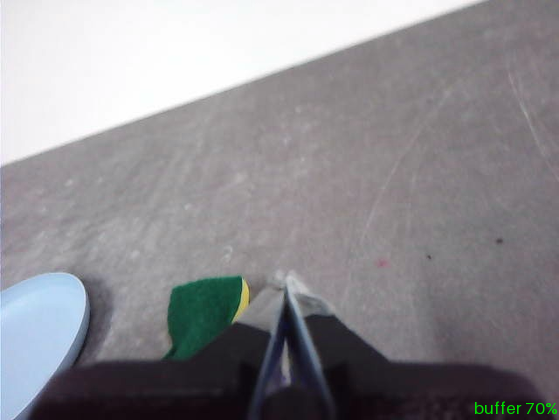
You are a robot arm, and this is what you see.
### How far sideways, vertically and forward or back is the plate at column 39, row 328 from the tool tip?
The gripper-frame move from the fingertips to the plate at column 39, row 328 is 0.256m to the left, 0.192m down and 0.224m forward.

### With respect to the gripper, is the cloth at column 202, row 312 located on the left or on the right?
Relative to the end effector, the cloth at column 202, row 312 falls on the left.

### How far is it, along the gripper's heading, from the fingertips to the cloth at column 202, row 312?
The forward offset of the cloth at column 202, row 312 from the gripper's fingertips along the gripper's pointing direction is 0.147m.

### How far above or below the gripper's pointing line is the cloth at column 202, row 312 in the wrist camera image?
The gripper's vertical error to the cloth at column 202, row 312, expressed in its own frame, is 0.117m down.

